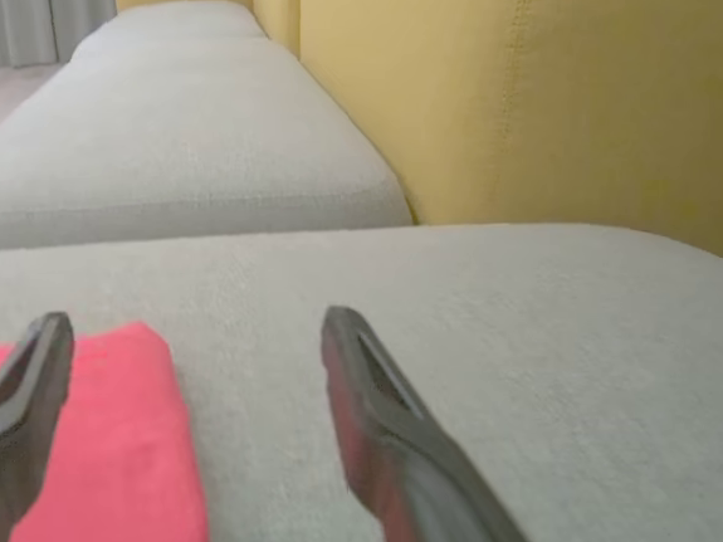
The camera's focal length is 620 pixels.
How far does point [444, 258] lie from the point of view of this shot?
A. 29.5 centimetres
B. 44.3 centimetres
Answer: B.
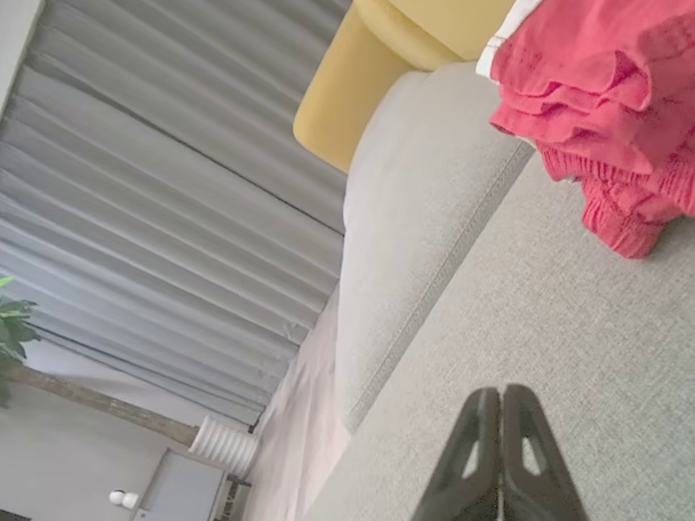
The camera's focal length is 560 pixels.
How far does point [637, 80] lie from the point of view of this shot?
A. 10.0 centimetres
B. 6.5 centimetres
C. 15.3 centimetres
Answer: C.
